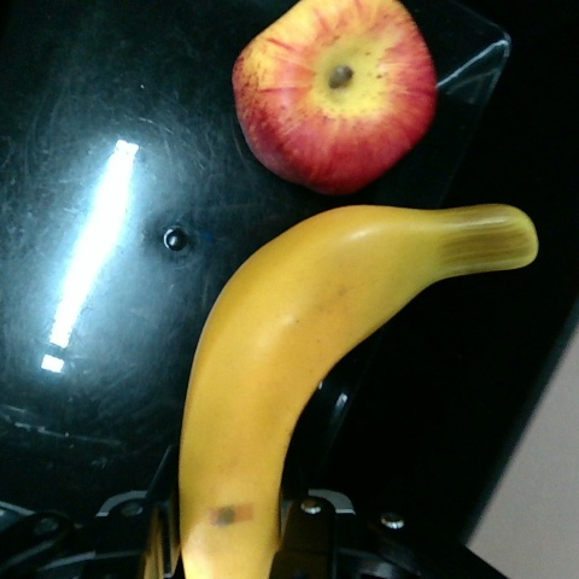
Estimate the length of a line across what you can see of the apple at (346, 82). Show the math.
Real size: about 7.2 cm
Endpoints: (257, 156), (415, 25)
Size in the image = sqrt((415 - 257)^2 + (156 - 25)^2) = 205 px
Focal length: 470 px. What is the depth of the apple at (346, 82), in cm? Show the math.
Depth = focal length * real size / size in the image = 470 * 7.2 / 205 = 16.5 cm
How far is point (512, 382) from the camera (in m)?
0.142
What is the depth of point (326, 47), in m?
0.157
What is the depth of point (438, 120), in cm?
22.0
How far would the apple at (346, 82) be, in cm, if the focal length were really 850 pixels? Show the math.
Depth = focal length * real size / size in the image = 850 * 7.2 / 205 = 29.9 cm
